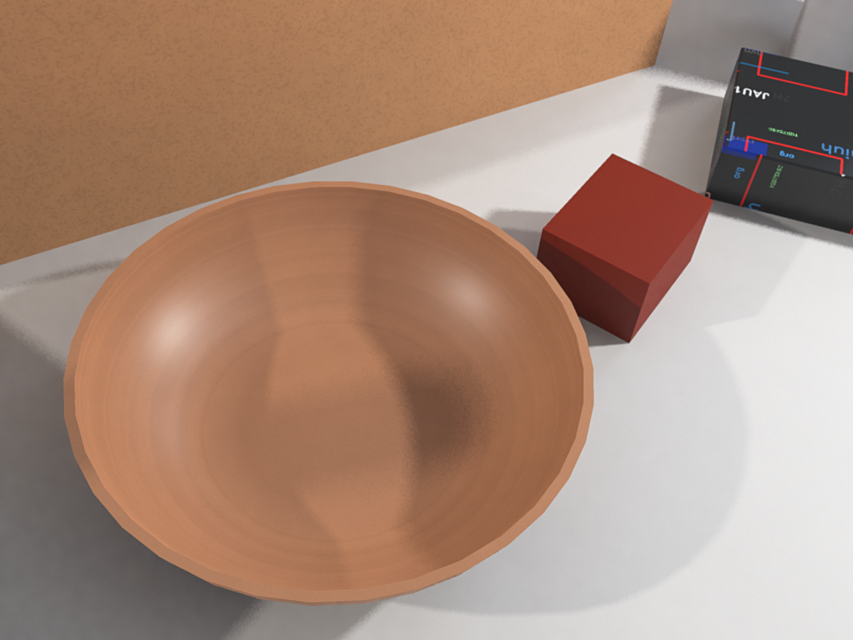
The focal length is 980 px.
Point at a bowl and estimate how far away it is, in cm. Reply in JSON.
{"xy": [328, 392], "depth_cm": 32.2}
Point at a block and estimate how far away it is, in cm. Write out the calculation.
Position in the image: (623, 244)
Edges: (568, 200), (675, 280)
Size in the image = √((675 - 568)² + (280 - 200)²) = 134 px
Actual size ≈ 5.0 cm
Distance = focal length × actual size / size in the image = 980 × 5.0 / 134 = 36.6 cm
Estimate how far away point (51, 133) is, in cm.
32.8
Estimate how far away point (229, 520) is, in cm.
28.6
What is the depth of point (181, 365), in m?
0.317
